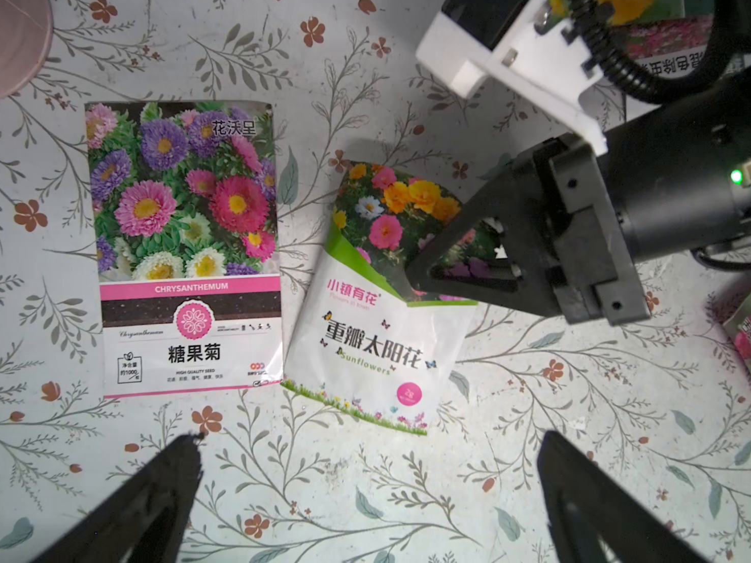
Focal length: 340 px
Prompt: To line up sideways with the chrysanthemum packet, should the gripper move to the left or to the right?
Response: Left

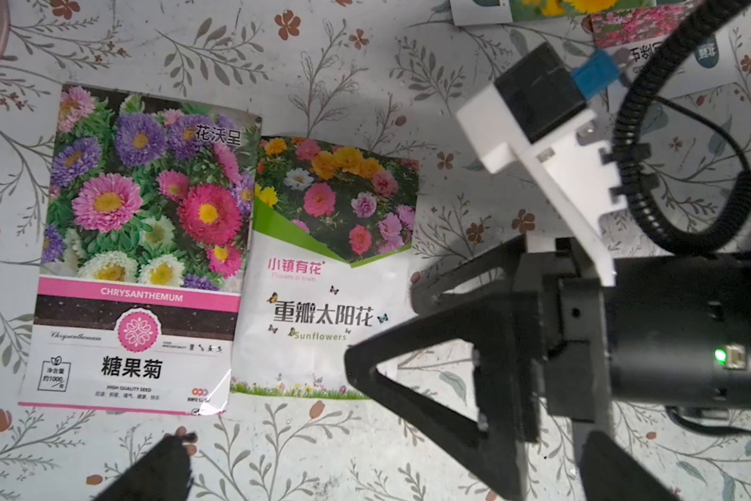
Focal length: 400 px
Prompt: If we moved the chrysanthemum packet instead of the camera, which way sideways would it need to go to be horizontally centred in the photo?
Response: Right

